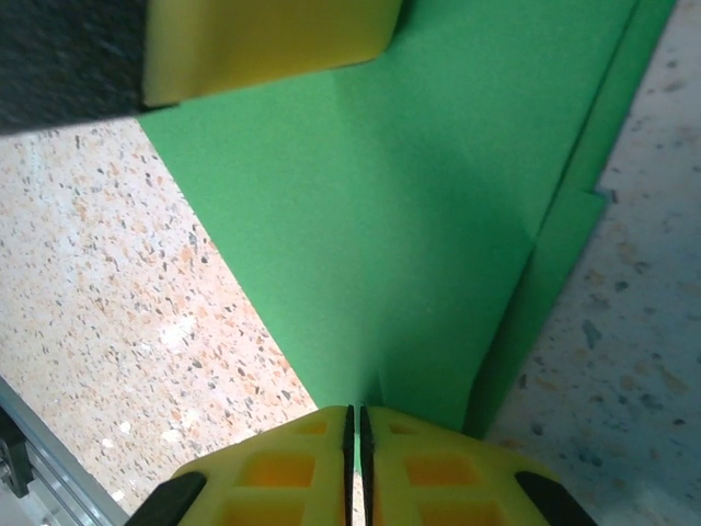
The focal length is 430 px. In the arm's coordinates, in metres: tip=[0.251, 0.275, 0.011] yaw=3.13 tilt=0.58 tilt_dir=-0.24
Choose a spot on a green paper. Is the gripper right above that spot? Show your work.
Green paper: at (374, 197)
Going straight down, the gripper lands at: (369, 415)
Gap right in the picture ~ 0.003 m
Gap up in the picture ~ 0.050 m
Picture right, in the arm's axes = (cos(yaw), sin(yaw)) = (cos(3.13), sin(3.13)) = (-1.000, 0.012)
Picture up, in the arm's axes = (-sin(yaw), cos(yaw)) = (-0.012, -1.000)
Move = gap right * picture right + gap up * picture up = 0.003 * (-1.000, 0.012) + 0.050 * (-0.012, -1.000) = (-0.004, -0.050) m
Target = tip + move = (0.251, 0.275) + (-0.004, -0.050) = (0.247, 0.225) m
Length of the move = sqrt((-0.004)**2 + (-0.050)**2) = 0.050 m
Lined up (within 0.02 m)? 0.050 >= 0.02, so no
